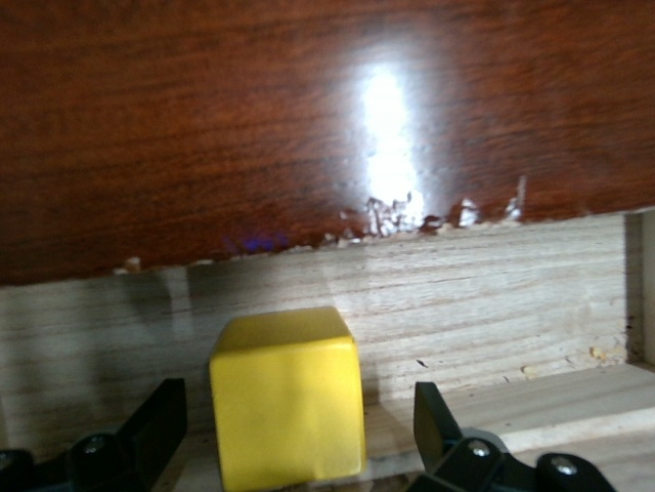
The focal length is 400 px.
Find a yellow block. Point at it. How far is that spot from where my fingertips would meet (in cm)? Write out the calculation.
Where the fingertips would meet: pixel (304, 392), depth: about 16.4 cm
Yellow block: pixel (285, 376), depth: about 13.1 cm
Ahead = object depth - fingertip depth = 13.1 - 16.4 = -3.3 cm
Right of the fingertips: about -0.4 cm
Down from the fingertips: about -1.7 cm
Straight-line distance = sqrt(ahead^2 + right^2 + down^2) = sqrt((-3.3)^2 + (-0.4)^2 + (-1.7)^2) = 3.7 cm
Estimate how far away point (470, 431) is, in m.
0.163
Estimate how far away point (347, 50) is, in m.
0.089
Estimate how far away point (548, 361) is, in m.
0.197
